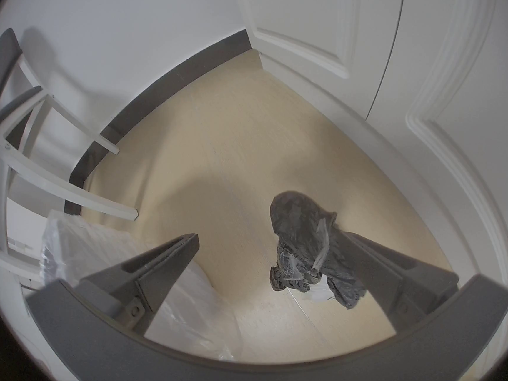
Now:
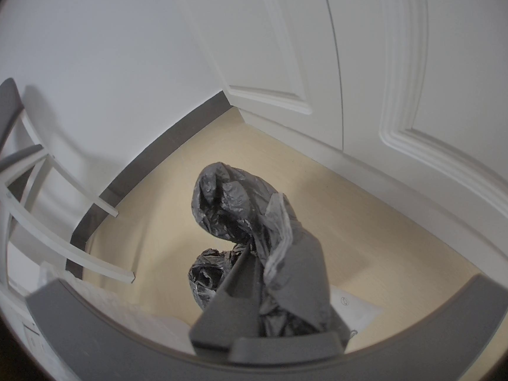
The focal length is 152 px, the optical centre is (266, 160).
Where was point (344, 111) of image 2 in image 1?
[380, 86]
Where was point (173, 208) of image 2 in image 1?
[181, 146]
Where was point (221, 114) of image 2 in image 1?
[238, 55]
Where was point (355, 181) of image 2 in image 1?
[364, 150]
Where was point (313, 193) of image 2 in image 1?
[325, 151]
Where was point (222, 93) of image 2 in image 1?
[244, 32]
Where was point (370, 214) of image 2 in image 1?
[371, 181]
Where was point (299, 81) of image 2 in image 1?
[345, 44]
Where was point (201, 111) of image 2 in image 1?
[216, 50]
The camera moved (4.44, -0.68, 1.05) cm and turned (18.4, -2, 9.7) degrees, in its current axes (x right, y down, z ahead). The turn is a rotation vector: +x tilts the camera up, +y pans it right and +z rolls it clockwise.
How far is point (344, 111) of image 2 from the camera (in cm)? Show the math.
Match in image 1: (380, 86)
Lens distortion: too large to triangulate
Estimated depth ≈ 15.8 cm
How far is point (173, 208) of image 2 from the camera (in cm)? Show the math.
Match in image 1: (181, 146)
Lens distortion: too large to triangulate
Estimated depth ≈ 38.2 cm
